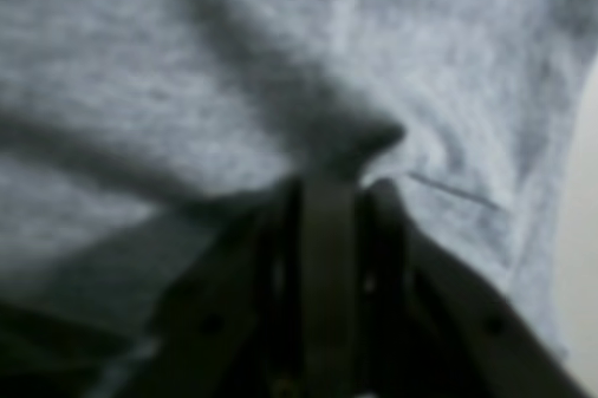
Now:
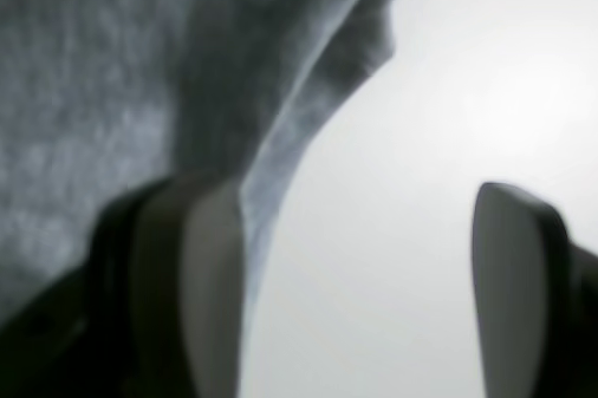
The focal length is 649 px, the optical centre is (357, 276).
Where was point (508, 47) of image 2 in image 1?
out of view
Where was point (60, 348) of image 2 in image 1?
on the gripper
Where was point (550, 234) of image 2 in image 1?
on the gripper
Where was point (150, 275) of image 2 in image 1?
on the gripper
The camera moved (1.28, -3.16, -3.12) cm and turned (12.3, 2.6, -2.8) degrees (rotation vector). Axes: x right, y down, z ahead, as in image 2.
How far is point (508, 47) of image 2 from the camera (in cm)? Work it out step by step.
Match in image 1: out of view, so can't triangulate
Estimated depth ≈ 22.1 cm
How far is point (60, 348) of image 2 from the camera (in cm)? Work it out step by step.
Match in image 1: it moves with the camera, so can't triangulate
Estimated depth ≈ 7.7 cm
